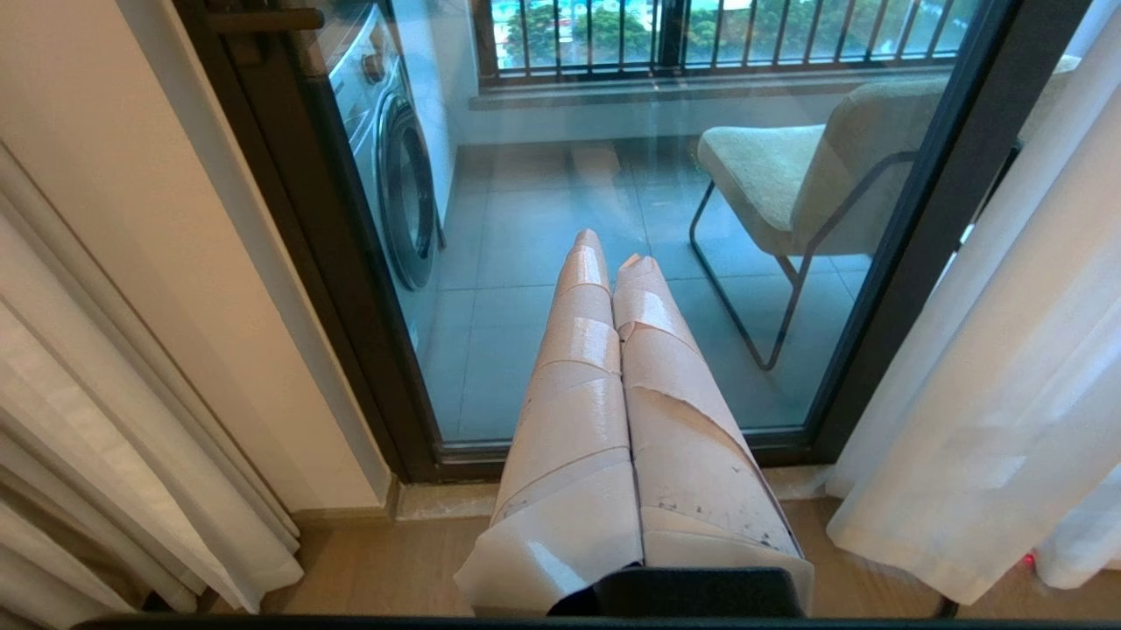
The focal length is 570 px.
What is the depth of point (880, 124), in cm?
79.1
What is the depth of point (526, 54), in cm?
71.5
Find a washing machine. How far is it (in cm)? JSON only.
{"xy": [368, 75], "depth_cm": 72.8}
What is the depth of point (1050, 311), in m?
0.73
